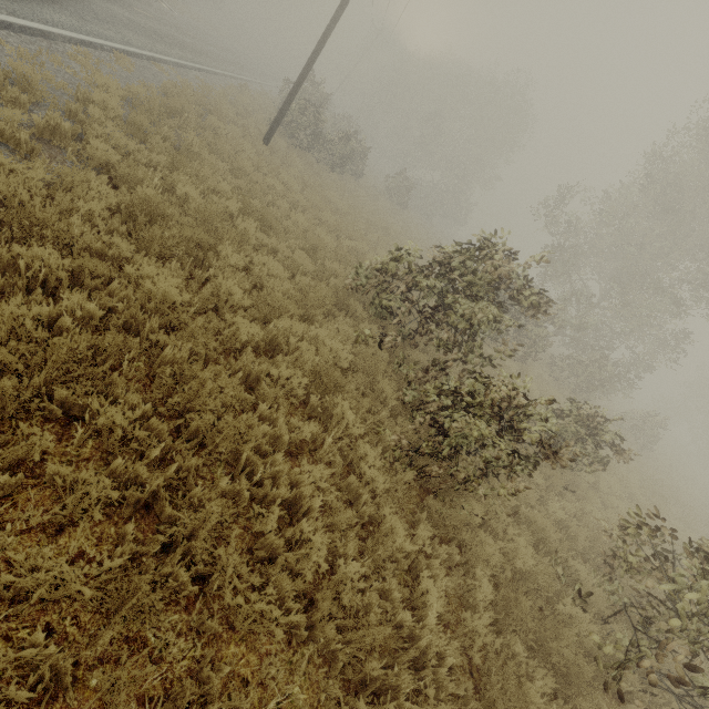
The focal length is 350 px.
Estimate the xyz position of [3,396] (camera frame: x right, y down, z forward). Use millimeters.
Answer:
(-2818, 334, 2850)

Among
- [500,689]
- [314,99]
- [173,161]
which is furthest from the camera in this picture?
[314,99]

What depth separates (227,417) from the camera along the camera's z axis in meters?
3.92

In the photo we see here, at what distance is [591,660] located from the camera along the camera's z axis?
478cm

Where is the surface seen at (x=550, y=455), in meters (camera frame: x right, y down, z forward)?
(2.64, 1.37, 4.78)

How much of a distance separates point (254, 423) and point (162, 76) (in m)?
15.1

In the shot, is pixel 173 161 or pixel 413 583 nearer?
pixel 413 583

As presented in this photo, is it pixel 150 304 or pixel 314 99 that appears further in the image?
pixel 314 99

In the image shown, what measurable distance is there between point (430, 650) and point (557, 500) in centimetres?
631

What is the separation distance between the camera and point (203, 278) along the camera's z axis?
579 cm

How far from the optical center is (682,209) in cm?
1677

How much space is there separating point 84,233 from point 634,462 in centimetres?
2147

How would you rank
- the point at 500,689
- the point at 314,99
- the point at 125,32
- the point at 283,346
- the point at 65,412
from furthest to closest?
the point at 314,99, the point at 125,32, the point at 283,346, the point at 500,689, the point at 65,412

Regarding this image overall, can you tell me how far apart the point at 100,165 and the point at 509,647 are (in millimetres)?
9573

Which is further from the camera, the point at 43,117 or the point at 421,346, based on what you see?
the point at 421,346

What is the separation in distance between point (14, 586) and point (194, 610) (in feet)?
3.95

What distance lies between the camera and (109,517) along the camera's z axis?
9.56 ft

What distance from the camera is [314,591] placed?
3248mm

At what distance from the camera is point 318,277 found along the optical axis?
862 centimetres

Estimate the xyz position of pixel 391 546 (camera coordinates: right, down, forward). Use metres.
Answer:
(0.44, 2.27, 4.19)

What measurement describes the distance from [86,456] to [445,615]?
4.05 m

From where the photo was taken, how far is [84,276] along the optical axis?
4.26 metres
